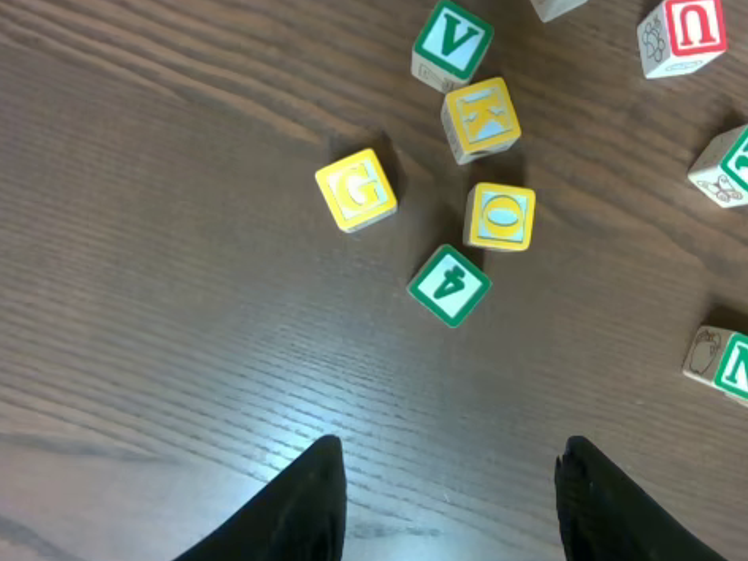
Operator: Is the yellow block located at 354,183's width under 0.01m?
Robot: No.
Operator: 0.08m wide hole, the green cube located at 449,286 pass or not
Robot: Yes.
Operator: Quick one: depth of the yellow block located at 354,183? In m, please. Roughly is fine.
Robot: 0.24
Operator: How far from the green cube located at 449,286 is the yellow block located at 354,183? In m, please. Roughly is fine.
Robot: 0.07
